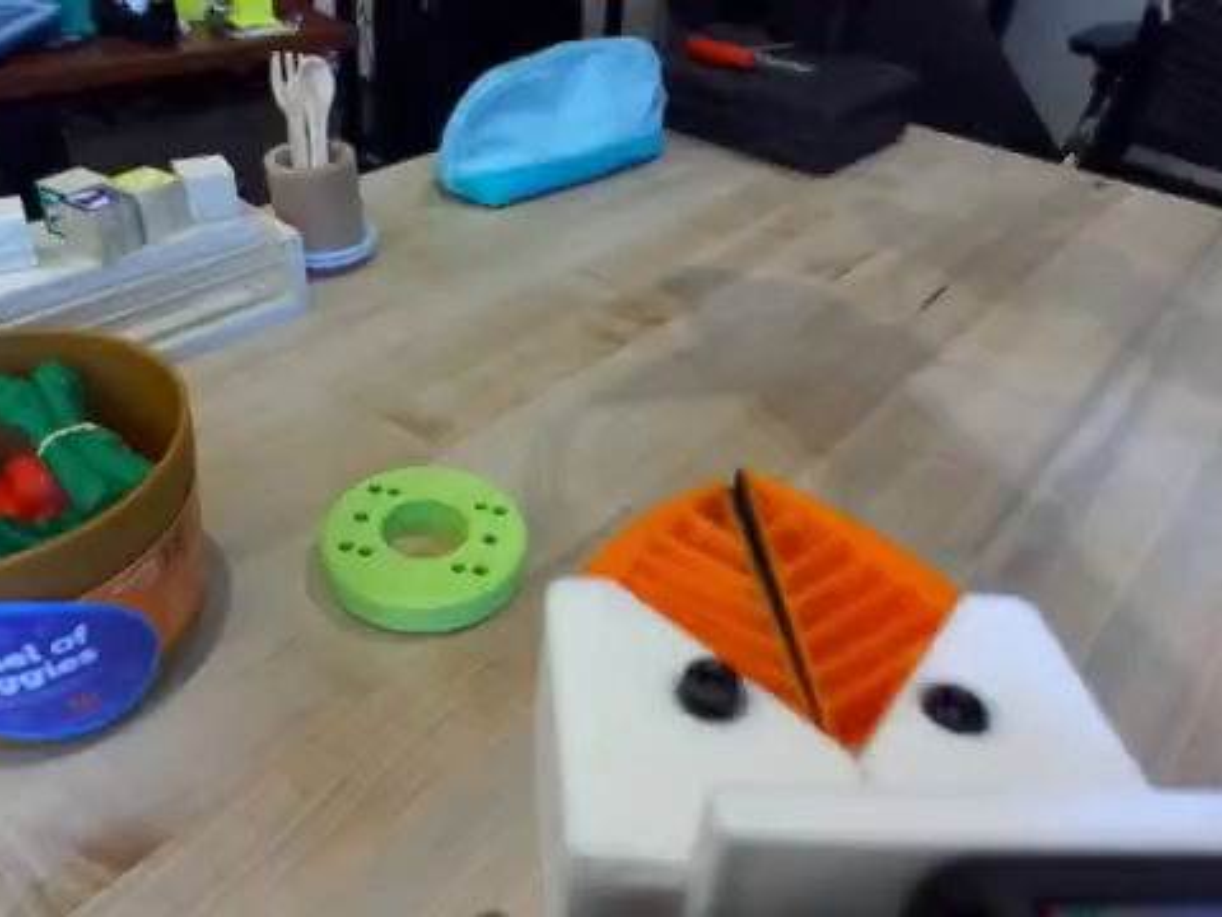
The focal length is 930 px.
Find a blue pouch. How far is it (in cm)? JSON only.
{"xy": [556, 115], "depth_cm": 72.4}
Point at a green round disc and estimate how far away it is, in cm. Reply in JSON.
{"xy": [421, 548], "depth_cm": 40.6}
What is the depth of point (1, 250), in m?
0.485
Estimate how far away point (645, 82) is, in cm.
76.5
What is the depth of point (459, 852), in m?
0.303
